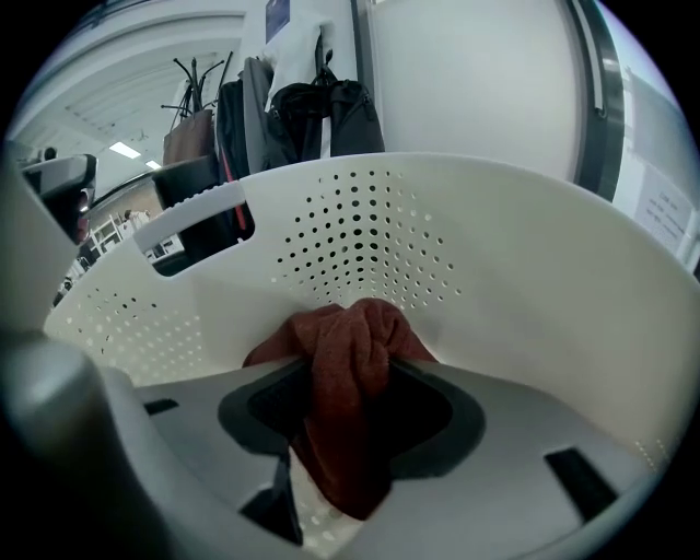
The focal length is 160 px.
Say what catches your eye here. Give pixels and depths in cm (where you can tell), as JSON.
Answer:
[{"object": "rust-brown towel", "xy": [348, 432]}, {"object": "white perforated basket", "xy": [493, 253], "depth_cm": 6.0}]

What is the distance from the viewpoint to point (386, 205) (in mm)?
109

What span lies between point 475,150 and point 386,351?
809mm

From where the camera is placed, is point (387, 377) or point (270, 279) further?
point (270, 279)

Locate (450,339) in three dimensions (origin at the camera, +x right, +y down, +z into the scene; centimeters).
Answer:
(7.2, 4.4, 10.3)

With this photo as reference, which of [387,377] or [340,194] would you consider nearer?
[387,377]

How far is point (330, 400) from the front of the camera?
7.6cm

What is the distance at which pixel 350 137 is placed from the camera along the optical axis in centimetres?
28.3

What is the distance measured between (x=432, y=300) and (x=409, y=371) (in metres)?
0.055

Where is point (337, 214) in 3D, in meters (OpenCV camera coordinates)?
(-0.008, -0.047, 0.118)

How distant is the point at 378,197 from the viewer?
0.109 meters

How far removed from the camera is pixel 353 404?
0.076m

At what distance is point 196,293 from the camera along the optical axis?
8.5 cm

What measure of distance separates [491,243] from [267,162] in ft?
1.350

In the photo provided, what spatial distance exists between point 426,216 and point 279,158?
351 millimetres

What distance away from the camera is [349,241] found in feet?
0.440

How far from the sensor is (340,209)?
117mm
